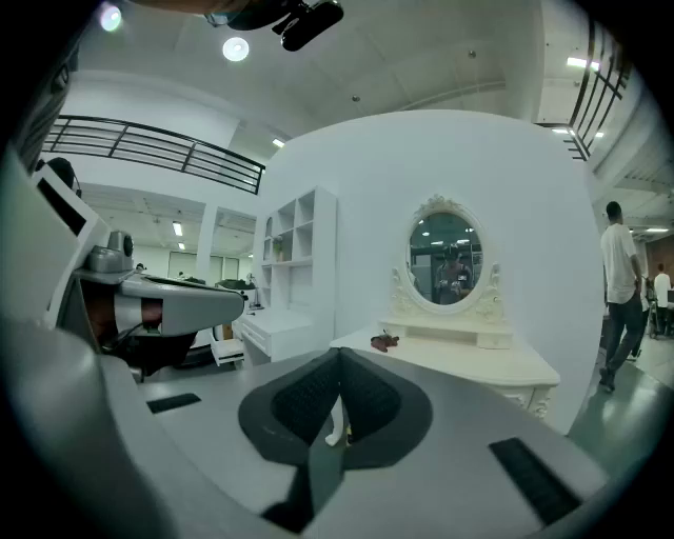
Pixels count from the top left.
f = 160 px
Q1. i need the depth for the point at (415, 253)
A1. Close to 99.4 centimeters.

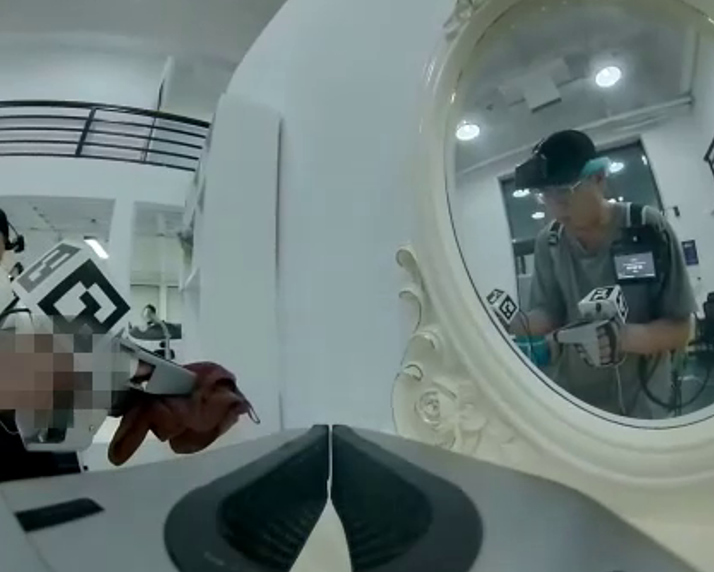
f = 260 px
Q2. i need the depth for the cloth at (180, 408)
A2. Close to 22.2 centimeters.

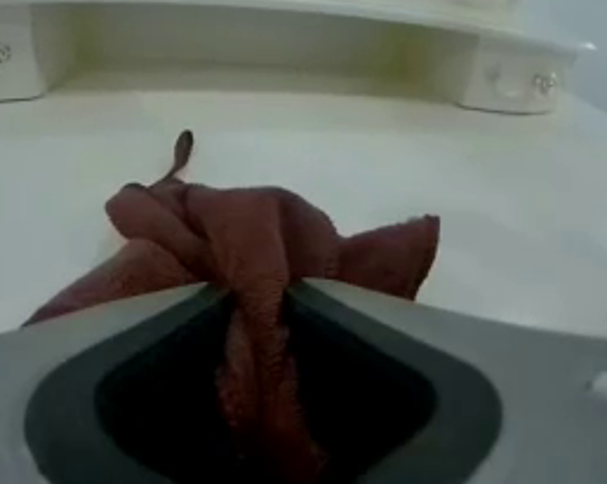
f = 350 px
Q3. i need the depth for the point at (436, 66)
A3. Close to 33.7 centimeters.

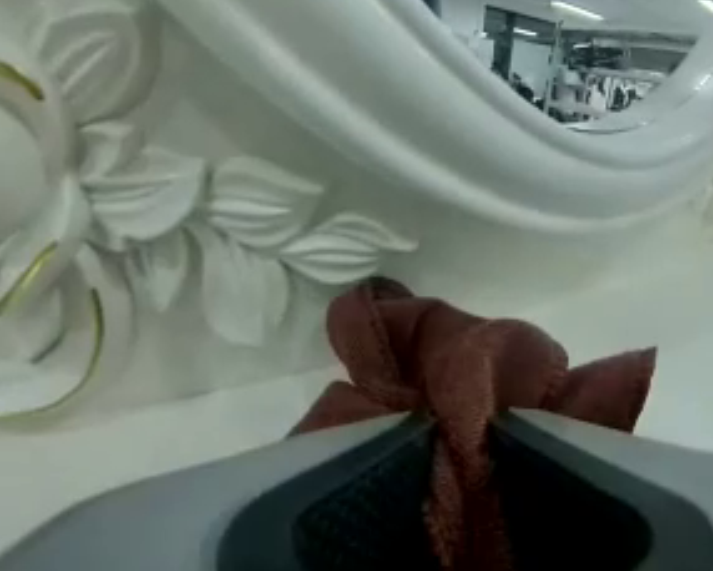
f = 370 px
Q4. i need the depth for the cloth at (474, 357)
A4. Close to 11.5 centimeters.

